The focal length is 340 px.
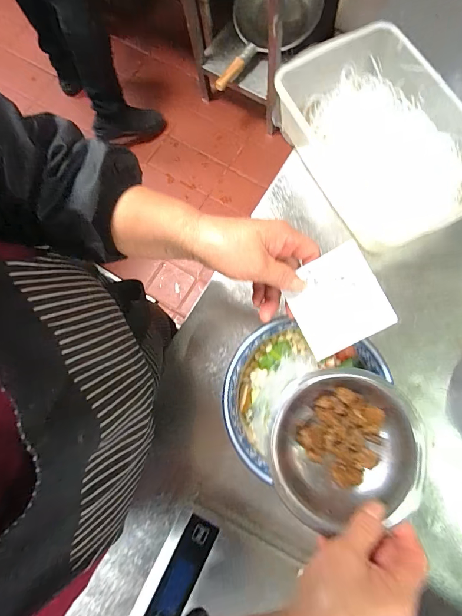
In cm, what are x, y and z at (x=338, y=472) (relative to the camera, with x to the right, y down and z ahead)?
(9.9, 14.6, 31.7)

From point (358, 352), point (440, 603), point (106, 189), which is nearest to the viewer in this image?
point (106, 189)

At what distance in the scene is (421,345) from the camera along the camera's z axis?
1.395 feet

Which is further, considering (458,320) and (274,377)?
(458,320)

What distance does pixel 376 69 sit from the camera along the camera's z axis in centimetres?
45.9

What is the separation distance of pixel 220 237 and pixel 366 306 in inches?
5.52

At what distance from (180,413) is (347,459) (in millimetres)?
214

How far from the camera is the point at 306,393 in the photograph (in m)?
0.33

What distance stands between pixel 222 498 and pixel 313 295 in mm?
270

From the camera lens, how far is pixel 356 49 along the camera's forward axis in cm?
44.4

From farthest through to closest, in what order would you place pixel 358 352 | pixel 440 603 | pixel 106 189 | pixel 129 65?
pixel 129 65, pixel 440 603, pixel 358 352, pixel 106 189

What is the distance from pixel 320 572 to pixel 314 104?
544 millimetres

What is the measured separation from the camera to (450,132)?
1.344ft

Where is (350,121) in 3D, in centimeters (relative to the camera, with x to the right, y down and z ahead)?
(17.6, -27.3, 46.7)

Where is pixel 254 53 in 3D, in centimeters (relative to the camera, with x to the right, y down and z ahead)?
(8.4, -89.1, 112.3)

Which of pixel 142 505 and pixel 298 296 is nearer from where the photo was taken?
pixel 298 296

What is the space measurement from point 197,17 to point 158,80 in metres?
0.31

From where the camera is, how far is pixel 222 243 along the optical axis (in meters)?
0.27

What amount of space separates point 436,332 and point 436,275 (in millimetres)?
79

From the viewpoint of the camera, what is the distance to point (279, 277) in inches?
11.06

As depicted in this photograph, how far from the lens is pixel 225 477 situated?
42.3 cm

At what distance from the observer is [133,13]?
146.1 cm

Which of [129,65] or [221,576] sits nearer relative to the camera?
[221,576]
